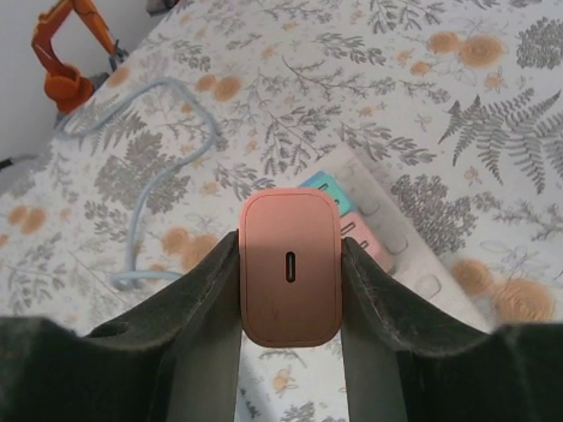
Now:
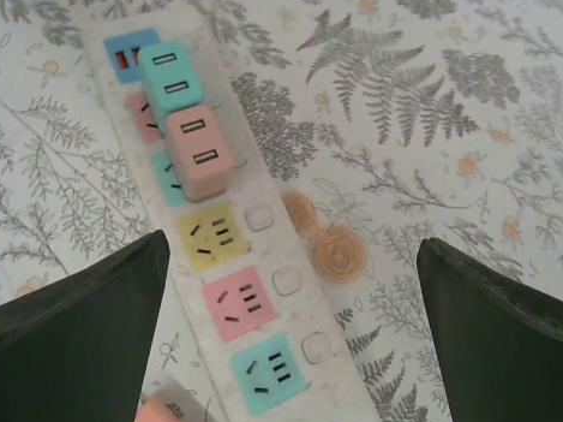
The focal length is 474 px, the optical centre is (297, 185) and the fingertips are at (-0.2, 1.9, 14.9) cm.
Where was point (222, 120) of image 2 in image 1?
[381, 219]
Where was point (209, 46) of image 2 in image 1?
[361, 168]
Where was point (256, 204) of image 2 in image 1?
[422, 277]
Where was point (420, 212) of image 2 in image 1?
out of view
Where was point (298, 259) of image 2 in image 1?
[469, 314]
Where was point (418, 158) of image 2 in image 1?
out of view
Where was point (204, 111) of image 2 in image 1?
[353, 216]
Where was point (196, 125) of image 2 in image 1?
[349, 227]
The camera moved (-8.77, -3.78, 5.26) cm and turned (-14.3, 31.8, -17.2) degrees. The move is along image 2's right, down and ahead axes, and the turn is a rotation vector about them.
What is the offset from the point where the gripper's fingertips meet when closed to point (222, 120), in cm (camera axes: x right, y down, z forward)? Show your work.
Match in image 1: (381, 219)
Lens distortion: small
Without the rotation = (381, 219) rotated by (14.3, -31.8, 17.2) degrees = (114, 79)
Parallax in x = 114 − 222 = -108 px
Pixels from centre = 114 − 297 = -183 px
Depth = (focal length × move right − pixels from centre × move ahead) ÷ parallax = (474 × (-8.77) − (-183) × 5.26) ÷ (-108) = (-4156.98 − (-962.58)) ÷ (-108) = -3194.4 ÷ (-108) = 29.6 cm
Right of the camera = (x − centre x) × depth ÷ focal length = (222 − 297) × 29.6 ÷ 474 = -4.7 cm
Down from the camera = (y − centre y) × depth ÷ focal length = (120 − 185) × 29.6 ÷ 474 = -4.1 cm
Offset = (right, down, depth) − fingertips = (-4.7, -4.1, 29.6) − (-0.2, 1.9, 14.9) = (-4.5, -6.0, 14.7) cm
Would closing now pinch that exact spot? no
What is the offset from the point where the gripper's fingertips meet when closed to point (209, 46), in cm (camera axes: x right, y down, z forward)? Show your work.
Match in image 1: (361, 168)
Lens distortion: small
Without the rotation = (361, 168) rotated by (14.3, -31.8, 17.2) degrees = (108, 17)
Parallax in x = 108 − 209 = -101 px
Pixels from centre = 108 − 297 = -189 px
Depth = (focal length × move right − pixels from centre × move ahead) ÷ parallax = (474 × (-8.77) − (-189) × 5.26) ÷ (-101) = (-4156.98 − (-994.14)) ÷ (-101) = -3162.84 ÷ (-101) = 31.3 cm
Right of the camera = (x − centre x) × depth ÷ focal length = (209 − 297) × 31.3 ÷ 474 = -5.8 cm
Down from the camera = (y − centre y) × depth ÷ focal length = (46 − 185) × 31.3 ÷ 474 = -9.2 cm
Offset = (right, down, depth) − fingertips = (-5.8, -9.2, 31.3) − (-0.2, 1.9, 14.9) = (-5.6, -11.1, 16.4) cm
Would closing now pinch that exact spot? no
